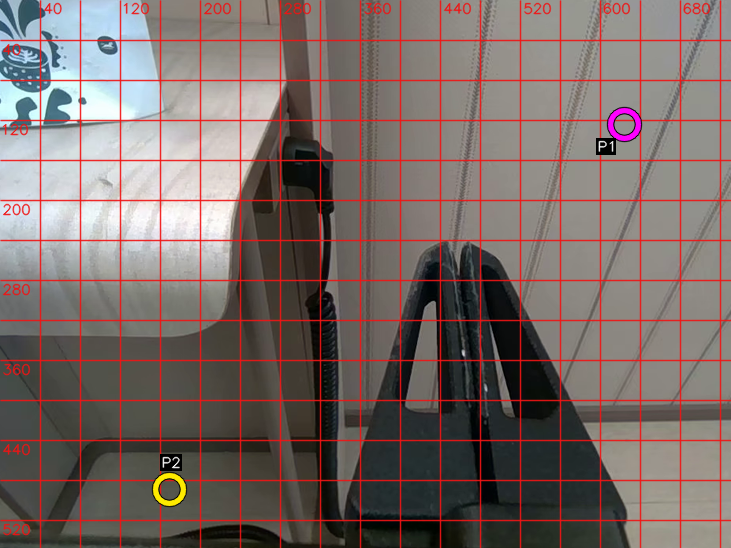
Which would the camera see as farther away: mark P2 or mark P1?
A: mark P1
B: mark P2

B

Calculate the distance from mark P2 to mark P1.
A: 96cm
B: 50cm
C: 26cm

A

